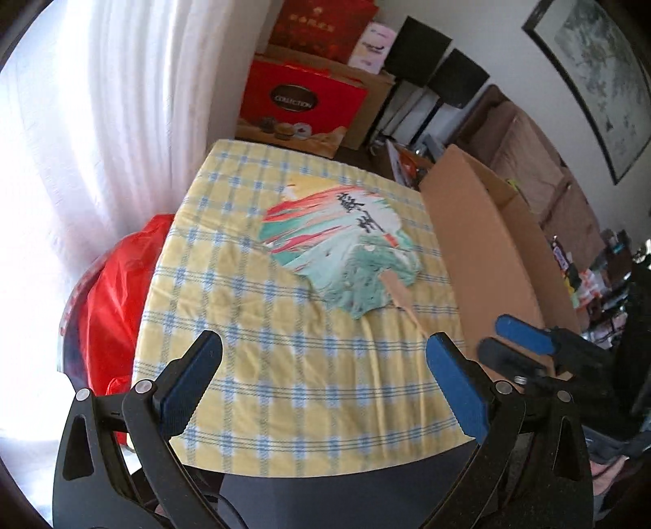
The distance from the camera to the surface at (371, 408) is 20.1 cm.
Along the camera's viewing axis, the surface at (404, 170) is 74.5 cm out.
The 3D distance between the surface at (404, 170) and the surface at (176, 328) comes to 76.8 cm.
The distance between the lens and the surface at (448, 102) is 73.9 cm.
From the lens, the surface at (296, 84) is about 47.8 cm away.
